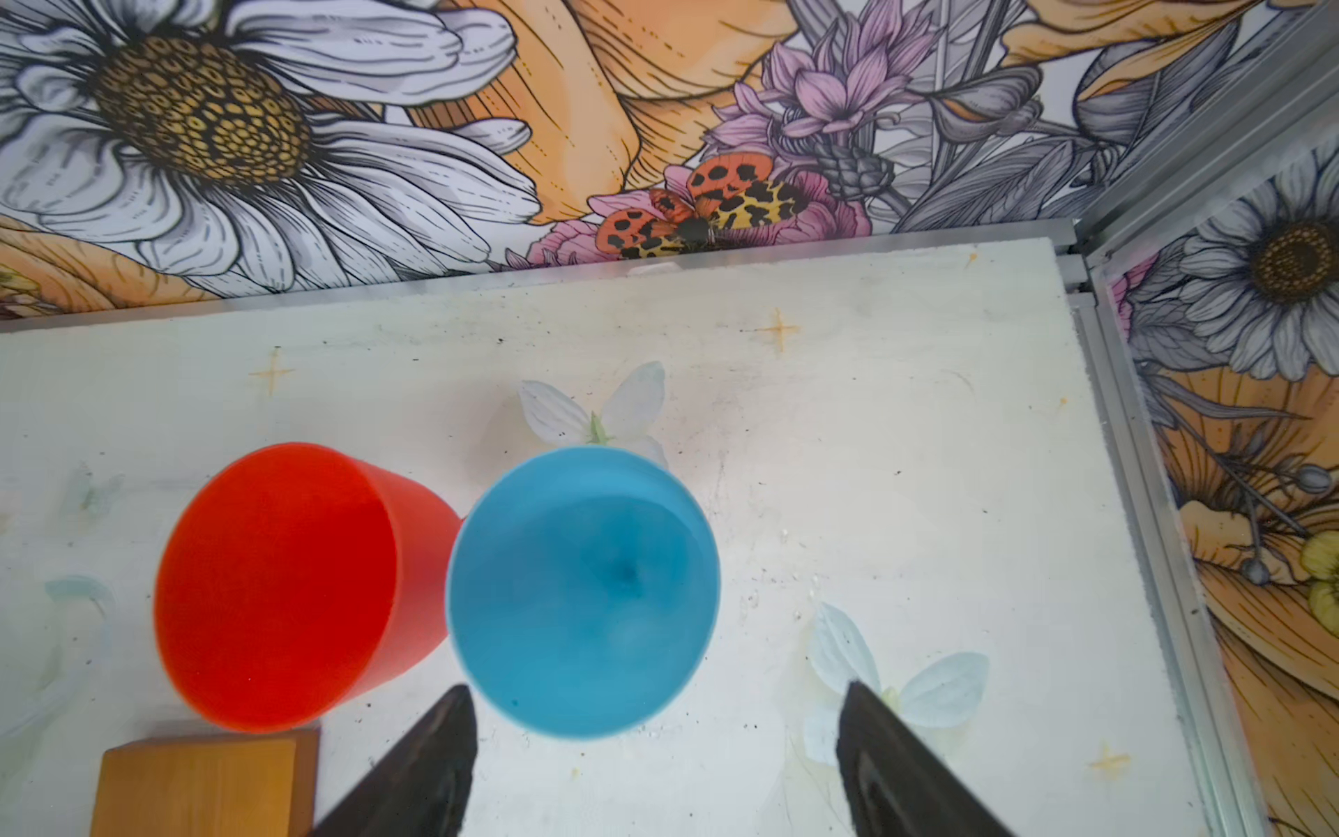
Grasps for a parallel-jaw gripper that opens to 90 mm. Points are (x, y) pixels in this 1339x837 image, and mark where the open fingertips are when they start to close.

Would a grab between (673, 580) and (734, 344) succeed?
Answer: No

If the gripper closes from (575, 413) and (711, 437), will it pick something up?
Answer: No

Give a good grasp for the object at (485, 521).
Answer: [[598, 440], [703, 681]]

